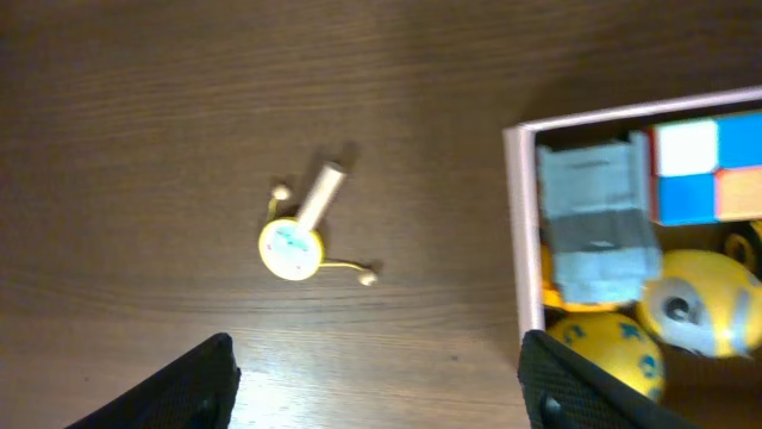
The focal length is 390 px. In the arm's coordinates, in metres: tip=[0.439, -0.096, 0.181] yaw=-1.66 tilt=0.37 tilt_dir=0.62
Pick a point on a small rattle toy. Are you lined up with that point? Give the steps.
Small rattle toy: pixel (292, 250)
Spot straight below the gripper: (445, 217)
Error right in the picture ≈ -0.116 m
Error up in the picture ≈ -0.030 m
Picture right, in the arm's axes = (cos(yaw), sin(yaw)) = (cos(-1.66), sin(-1.66)) = (-0.089, -0.996)
Picture up, in the arm's axes = (-sin(yaw), cos(yaw)) = (0.996, -0.089)
Move = error right × picture right + error up × picture up = -0.116 × (-0.089, -0.996) + (-0.030) × (0.996, -0.089) = (-0.020, 0.118) m
New position = tip + move = (0.439, -0.096) + (-0.020, 0.118) = (0.419, 0.022) m
Distance to move = √((-0.020)² + 0.118²) = 0.120 m
Lined up (within 0.02 m)? 0.120 ≥ 0.02, so no
